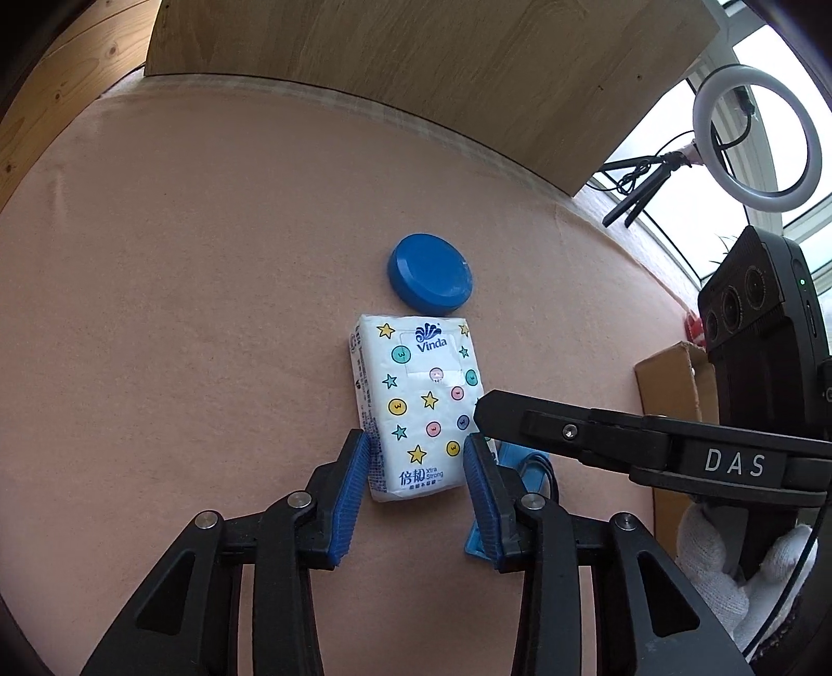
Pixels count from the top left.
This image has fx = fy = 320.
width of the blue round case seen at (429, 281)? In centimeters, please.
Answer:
roughly 4.9cm
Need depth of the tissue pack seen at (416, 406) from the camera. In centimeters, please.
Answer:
roughly 11.9cm
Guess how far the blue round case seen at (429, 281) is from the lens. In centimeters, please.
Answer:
roughly 16.8cm
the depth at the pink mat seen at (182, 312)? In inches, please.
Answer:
roughly 4.5in
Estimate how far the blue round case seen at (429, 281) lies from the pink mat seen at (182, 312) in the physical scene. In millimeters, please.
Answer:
roughly 125mm
